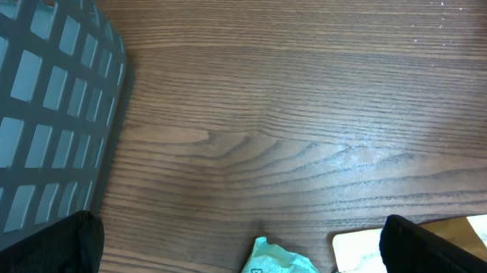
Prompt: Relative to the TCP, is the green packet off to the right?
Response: Yes

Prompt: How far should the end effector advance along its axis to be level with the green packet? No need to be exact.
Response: ~3 inches

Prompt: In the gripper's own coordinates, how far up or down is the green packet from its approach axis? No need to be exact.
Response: Down by 5 inches

